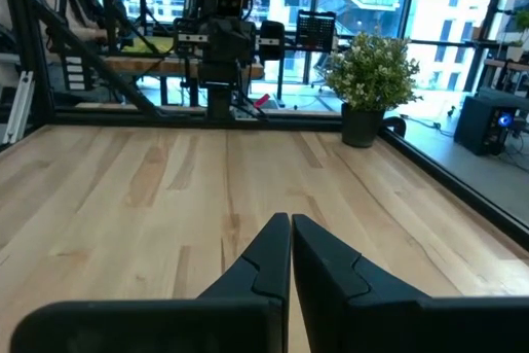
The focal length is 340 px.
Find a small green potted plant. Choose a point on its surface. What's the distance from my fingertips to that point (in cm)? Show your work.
Where the fingertips would meet: at (300, 230), depth ≈ 10.9 cm
Small green potted plant: at (371, 74), depth ≈ 59.6 cm
Forward = object depth − fingertip depth = 59.6 − 10.9 = 48.7 cm
Right of the fingertips ≈ 17.5 cm
Down from the fingertips ≈ -19.4 cm
Straight-line distance = √(forward² + right² + down²) = √(48.7² + 17.5² + (-19.4)²) = 55.3 cm
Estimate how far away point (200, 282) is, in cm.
32.0
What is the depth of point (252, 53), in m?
0.56
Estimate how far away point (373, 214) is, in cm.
47.0
